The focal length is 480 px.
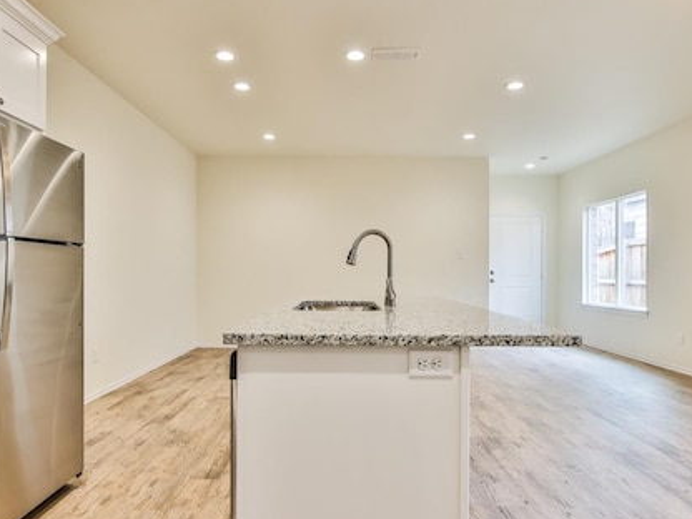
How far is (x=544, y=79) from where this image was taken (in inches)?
153

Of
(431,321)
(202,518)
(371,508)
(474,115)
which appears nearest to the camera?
(371,508)

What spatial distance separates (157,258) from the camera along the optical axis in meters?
5.12

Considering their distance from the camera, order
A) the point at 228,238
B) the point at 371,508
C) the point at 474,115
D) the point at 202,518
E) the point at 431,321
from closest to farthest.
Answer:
the point at 371,508
the point at 431,321
the point at 202,518
the point at 474,115
the point at 228,238

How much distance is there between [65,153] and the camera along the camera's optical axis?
2219 mm

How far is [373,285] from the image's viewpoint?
21.2 ft

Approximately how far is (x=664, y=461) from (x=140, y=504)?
279cm

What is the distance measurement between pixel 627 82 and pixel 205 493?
4258 millimetres

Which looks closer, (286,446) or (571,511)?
(286,446)

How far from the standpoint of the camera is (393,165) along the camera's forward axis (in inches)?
257

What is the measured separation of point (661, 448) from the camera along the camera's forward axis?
2.91 meters

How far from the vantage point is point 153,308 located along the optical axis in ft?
16.5

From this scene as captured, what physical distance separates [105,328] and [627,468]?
3.84 meters

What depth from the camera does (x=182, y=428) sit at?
317 cm

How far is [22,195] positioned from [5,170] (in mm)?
128

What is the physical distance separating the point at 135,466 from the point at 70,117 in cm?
250

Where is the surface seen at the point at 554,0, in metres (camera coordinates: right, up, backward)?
(1.18, 1.46, -2.76)

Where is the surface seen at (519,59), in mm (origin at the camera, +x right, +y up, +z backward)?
(1250, 1443, -3512)

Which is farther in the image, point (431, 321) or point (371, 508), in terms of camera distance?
point (431, 321)

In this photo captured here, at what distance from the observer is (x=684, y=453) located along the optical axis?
112 inches

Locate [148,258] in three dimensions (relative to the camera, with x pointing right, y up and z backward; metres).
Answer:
(-2.03, 0.01, -4.89)

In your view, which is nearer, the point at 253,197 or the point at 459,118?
the point at 459,118

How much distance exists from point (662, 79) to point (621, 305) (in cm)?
314
